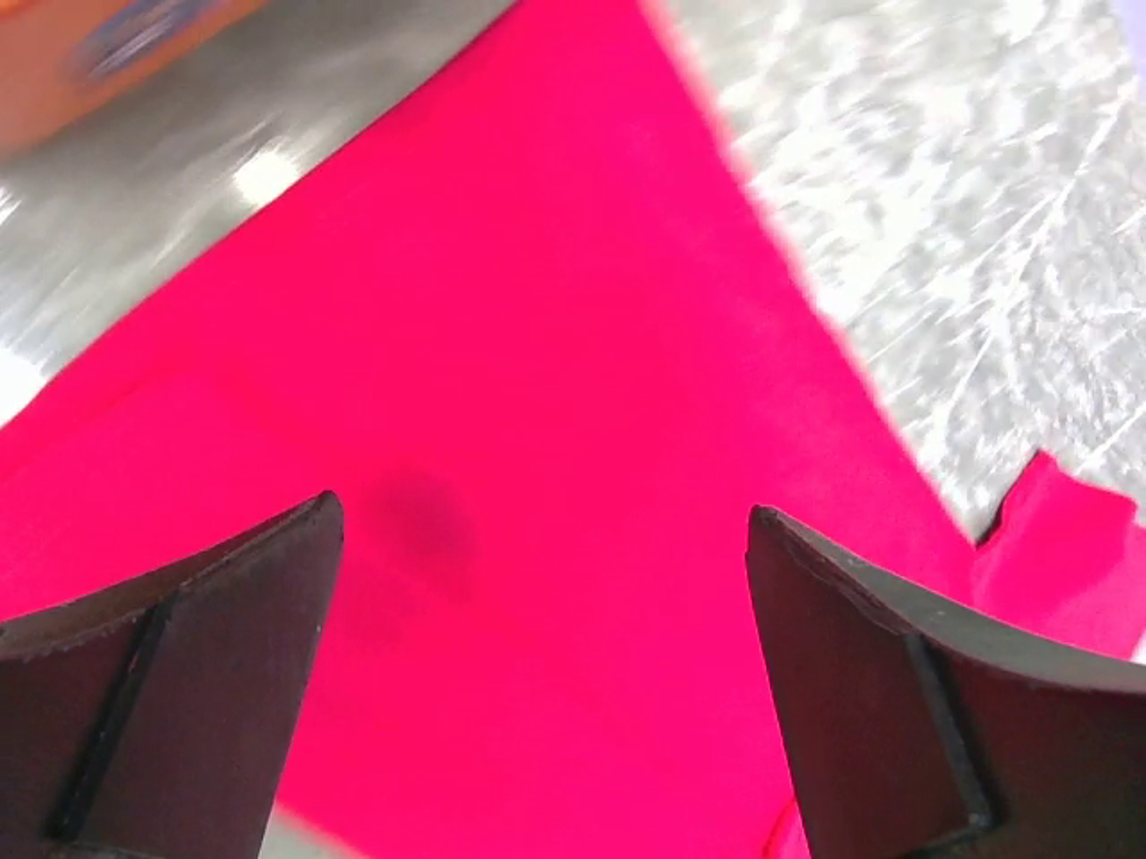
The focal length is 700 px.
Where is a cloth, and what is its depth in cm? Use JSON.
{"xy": [523, 330], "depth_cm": 29.2}
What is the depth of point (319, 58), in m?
0.241
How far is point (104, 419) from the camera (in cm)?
23.4
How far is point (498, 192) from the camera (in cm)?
27.6
